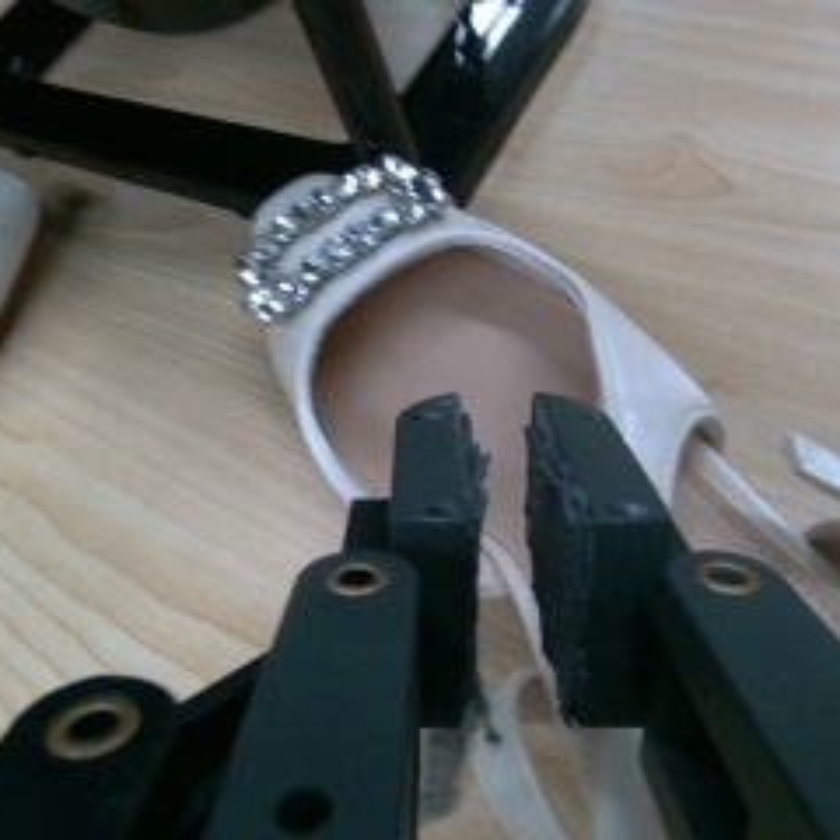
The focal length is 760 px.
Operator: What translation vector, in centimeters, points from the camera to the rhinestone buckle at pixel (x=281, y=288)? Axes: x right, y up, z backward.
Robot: (-3.7, 3.1, -18.2)
